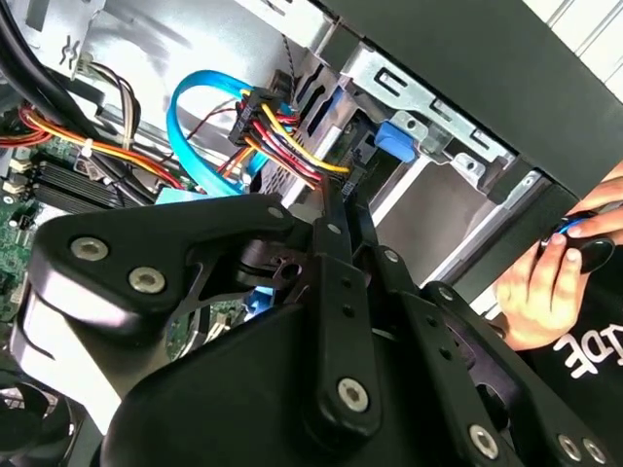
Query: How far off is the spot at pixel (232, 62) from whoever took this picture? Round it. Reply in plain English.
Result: The camera is 0.27 m from the spot at pixel (232, 62).
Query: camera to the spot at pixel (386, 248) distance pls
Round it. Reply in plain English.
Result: Approximately 0.13 m.
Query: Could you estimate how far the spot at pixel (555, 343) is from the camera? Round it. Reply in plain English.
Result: 0.55 m or so.
